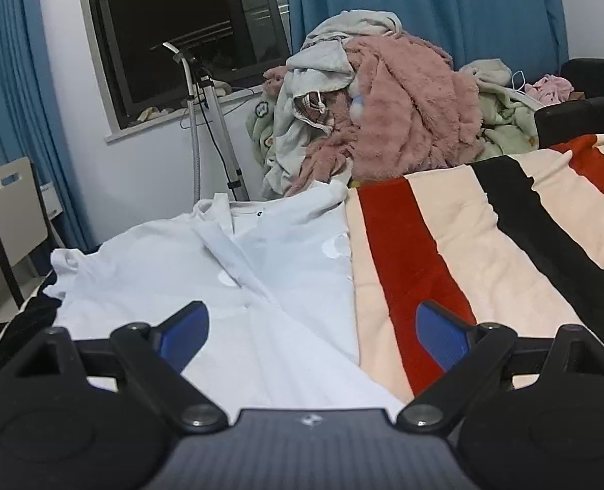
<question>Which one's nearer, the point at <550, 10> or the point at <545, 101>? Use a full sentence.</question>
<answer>Out of the point at <550, 10> and the point at <545, 101>, closest to the camera is the point at <545, 101>.</answer>
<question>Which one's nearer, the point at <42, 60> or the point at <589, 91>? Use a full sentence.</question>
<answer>Out of the point at <42, 60> and the point at <589, 91>, closest to the camera is the point at <589, 91>.</answer>
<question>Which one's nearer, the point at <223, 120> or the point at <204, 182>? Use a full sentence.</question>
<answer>Out of the point at <223, 120> and the point at <204, 182>, closest to the camera is the point at <223, 120>.</answer>
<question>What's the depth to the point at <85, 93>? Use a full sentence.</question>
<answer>The camera sees the point at <85, 93> at a depth of 1.63 metres.</answer>
